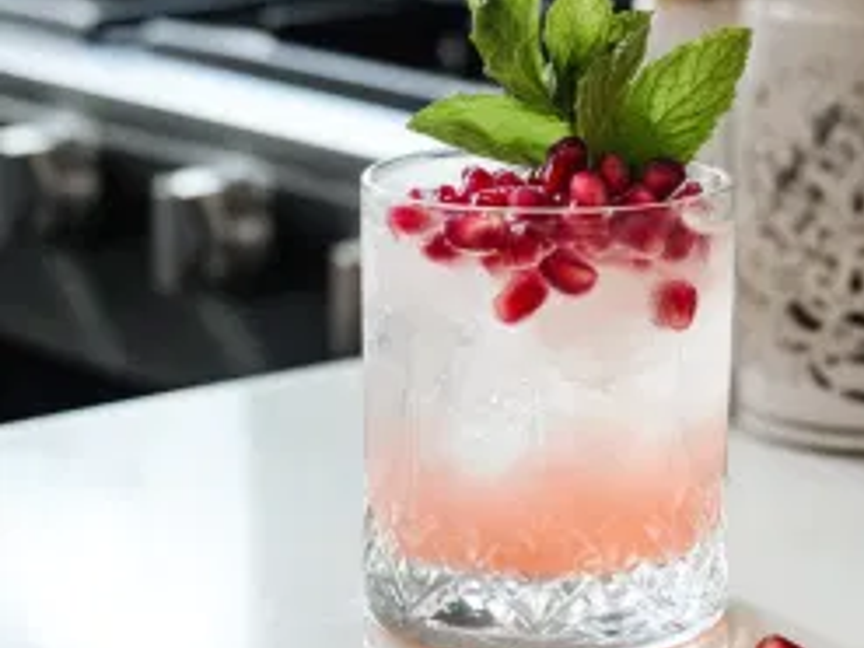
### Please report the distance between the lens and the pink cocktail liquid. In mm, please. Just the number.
1001

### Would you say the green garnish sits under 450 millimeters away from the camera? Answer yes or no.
No.

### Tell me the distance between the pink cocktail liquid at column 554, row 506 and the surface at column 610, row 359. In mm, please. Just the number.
37

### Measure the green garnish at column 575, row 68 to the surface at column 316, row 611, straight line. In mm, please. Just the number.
144

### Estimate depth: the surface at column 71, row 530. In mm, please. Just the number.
1085

